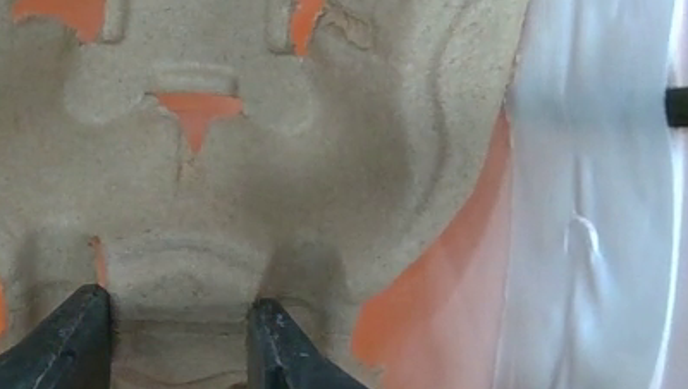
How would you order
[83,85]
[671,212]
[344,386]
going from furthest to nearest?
[83,85], [671,212], [344,386]

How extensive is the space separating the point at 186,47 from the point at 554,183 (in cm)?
7.4

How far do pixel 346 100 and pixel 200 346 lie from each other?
2.17 inches

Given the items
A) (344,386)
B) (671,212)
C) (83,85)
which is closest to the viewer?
(344,386)

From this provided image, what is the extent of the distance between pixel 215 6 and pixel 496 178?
2.50 inches

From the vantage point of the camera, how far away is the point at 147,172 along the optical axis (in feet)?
0.465

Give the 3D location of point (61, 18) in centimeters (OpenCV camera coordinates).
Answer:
(-5.3, -3.4, 13.3)

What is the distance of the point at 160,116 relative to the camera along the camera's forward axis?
14.9cm

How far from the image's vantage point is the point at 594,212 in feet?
0.413

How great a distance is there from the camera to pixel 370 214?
138 mm

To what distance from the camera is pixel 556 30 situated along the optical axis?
125 mm

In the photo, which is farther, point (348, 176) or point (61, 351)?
point (348, 176)

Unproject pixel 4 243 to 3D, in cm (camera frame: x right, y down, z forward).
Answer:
(-6.1, 0.9, 12.5)

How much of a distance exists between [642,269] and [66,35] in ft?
0.352

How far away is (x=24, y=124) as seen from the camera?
0.131 m

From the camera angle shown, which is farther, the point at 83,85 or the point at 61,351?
the point at 83,85

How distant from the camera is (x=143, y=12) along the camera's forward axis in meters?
0.144

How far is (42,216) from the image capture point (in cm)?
13.0

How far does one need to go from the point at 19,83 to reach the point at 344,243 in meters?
0.066

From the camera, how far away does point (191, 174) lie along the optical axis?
14.4 cm

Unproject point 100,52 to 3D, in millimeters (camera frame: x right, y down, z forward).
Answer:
(-49, -29, 143)

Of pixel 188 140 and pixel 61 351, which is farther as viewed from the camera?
pixel 188 140

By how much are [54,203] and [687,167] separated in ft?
0.341
